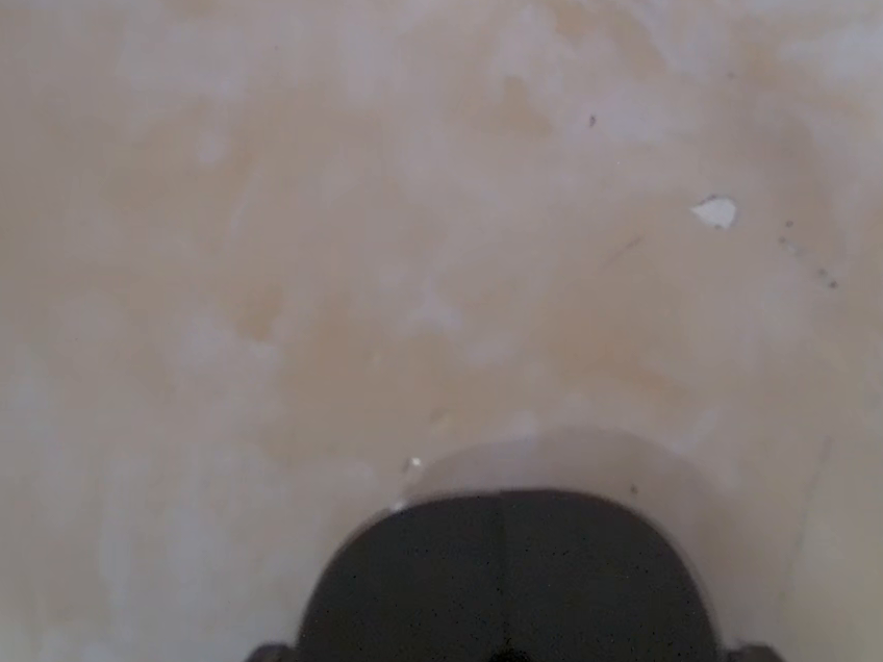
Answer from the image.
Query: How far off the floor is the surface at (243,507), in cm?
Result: It's 0.0 cm up.
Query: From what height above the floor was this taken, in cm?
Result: It's 10.9 cm up.
